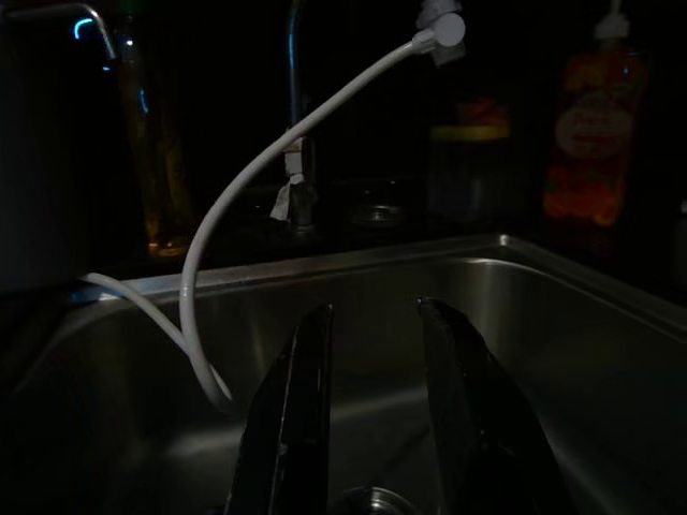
| distance camera to point (595, 203) | 51.9 cm. |
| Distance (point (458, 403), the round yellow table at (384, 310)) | Round yellow table not visible. |
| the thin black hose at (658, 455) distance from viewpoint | Not visible. |
| point (313, 146) camera range | 49.9 cm. |
